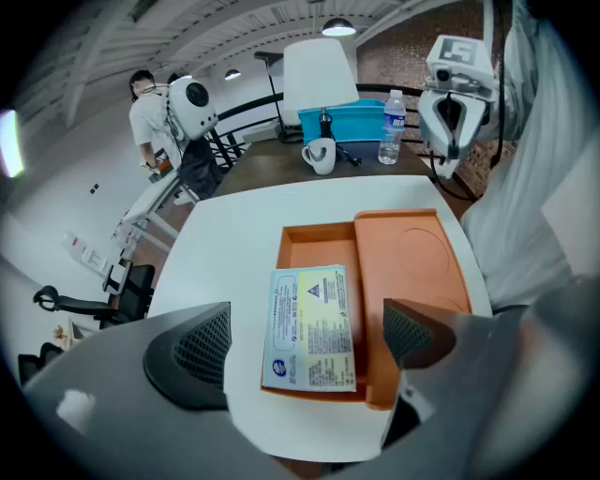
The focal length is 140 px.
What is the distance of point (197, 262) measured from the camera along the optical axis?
27.2 centimetres

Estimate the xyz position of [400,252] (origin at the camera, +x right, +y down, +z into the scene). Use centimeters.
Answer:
(12.7, 1.8, 16.0)

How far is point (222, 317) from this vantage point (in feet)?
0.287

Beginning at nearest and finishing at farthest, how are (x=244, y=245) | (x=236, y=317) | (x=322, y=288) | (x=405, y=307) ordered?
(x=405, y=307) < (x=322, y=288) < (x=236, y=317) < (x=244, y=245)

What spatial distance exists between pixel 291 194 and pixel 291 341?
315 millimetres

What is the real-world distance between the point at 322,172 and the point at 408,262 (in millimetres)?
330

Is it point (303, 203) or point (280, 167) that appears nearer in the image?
point (303, 203)

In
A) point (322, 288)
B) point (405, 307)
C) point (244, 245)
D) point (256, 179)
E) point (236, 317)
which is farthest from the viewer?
point (256, 179)

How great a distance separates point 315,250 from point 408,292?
0.150m

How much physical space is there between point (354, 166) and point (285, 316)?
0.441 m

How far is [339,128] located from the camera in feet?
1.512

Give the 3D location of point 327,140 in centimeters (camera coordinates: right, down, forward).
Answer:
(7.0, -26.8, 33.6)

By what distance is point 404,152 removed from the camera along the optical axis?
1.335ft

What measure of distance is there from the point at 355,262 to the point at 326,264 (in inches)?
1.80

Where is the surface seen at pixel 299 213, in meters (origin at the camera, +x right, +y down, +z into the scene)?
(-0.005, -0.056, 0.307)

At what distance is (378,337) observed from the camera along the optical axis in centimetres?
11.4

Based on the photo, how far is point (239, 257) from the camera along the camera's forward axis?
10.51 inches

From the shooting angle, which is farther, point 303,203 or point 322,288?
point 303,203

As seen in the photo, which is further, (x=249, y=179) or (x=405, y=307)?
(x=249, y=179)

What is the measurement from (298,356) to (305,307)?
4.5cm

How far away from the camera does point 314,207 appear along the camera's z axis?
308 millimetres

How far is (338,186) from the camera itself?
1.095 feet

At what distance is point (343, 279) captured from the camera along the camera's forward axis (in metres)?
0.135
